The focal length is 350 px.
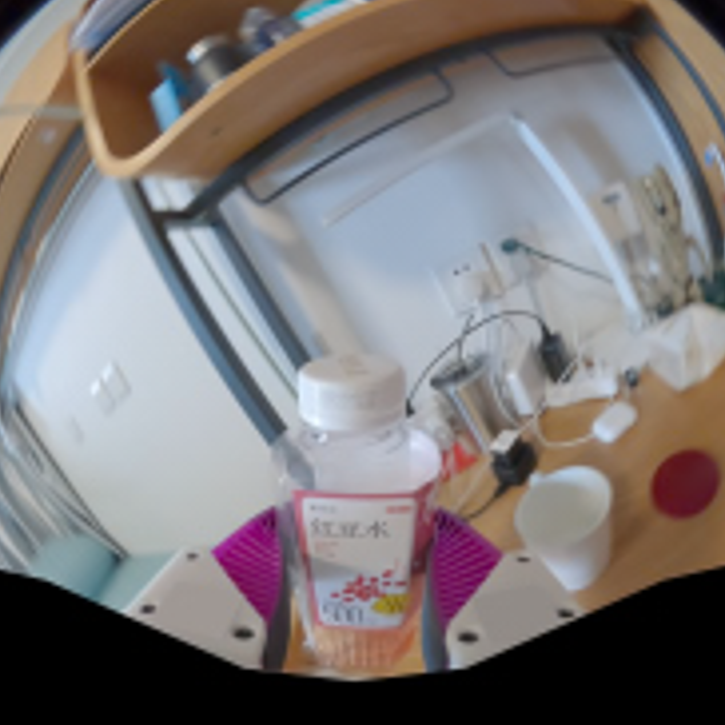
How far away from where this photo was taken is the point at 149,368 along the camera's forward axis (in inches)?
26.57

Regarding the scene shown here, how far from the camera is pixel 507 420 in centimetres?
42.0

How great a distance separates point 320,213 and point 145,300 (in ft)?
1.377

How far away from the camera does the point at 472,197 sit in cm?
45.5

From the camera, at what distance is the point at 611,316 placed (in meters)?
0.474

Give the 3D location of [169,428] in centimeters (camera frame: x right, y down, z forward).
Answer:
(-45.5, 15.5, 72.3)

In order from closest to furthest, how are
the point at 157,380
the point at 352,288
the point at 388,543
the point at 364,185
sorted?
the point at 388,543
the point at 364,185
the point at 352,288
the point at 157,380

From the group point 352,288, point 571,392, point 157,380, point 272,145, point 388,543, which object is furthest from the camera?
point 157,380

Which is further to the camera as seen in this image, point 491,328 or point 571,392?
point 491,328

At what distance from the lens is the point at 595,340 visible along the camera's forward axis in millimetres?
473

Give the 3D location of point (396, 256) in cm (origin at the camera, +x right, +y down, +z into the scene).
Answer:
(5.1, -15.8, 50.5)

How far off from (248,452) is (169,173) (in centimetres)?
56.7

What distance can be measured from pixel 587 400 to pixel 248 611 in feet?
1.552

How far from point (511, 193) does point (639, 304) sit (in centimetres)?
26.0

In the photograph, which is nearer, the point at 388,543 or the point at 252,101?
the point at 388,543

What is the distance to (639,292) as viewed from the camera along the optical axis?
424mm

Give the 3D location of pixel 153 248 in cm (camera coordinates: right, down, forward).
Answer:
(-23.8, -13.0, 33.0)

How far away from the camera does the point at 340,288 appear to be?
1.758 feet

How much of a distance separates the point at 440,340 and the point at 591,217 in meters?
0.303

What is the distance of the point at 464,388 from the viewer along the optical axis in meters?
0.404

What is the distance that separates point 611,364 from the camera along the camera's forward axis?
394 millimetres

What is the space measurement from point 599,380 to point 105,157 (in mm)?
662
